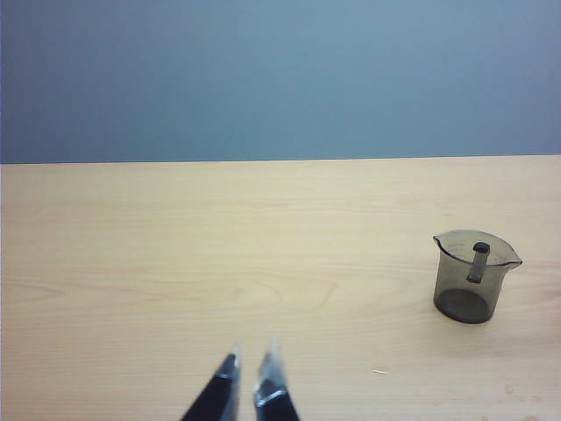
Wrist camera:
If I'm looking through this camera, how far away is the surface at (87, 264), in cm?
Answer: The camera is 43cm from the surface at (87, 264).
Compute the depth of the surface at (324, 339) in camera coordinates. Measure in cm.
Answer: I'd estimate 32cm.
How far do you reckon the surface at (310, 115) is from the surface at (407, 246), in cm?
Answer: Best guess: 33cm.
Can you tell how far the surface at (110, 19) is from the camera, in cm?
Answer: Maybe 62cm.
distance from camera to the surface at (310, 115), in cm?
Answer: I'd say 69cm.
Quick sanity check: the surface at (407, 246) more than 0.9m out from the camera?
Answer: no
